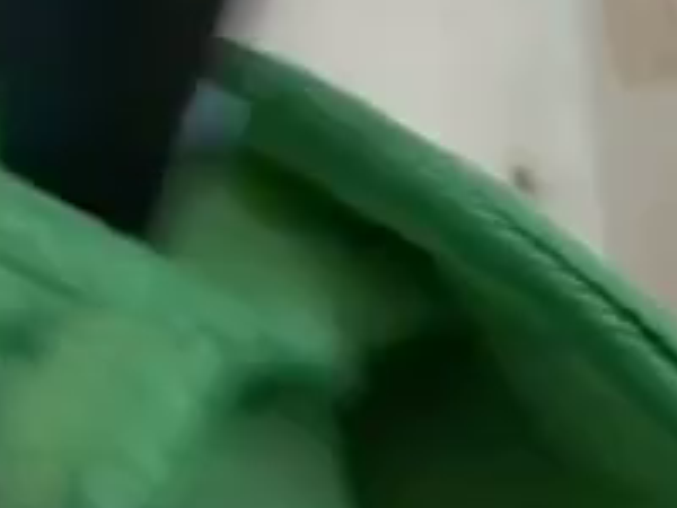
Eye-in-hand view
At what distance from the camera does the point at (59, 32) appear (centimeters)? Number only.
7.3

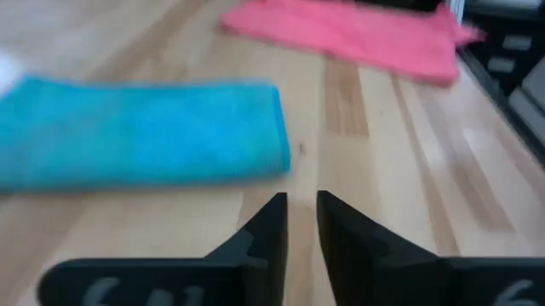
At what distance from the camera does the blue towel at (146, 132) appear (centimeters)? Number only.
18.9

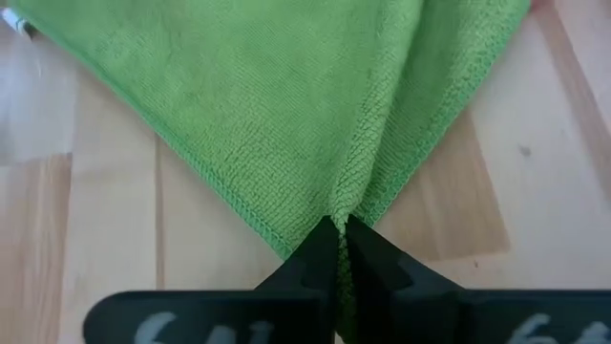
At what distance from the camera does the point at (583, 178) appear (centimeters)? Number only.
10.2

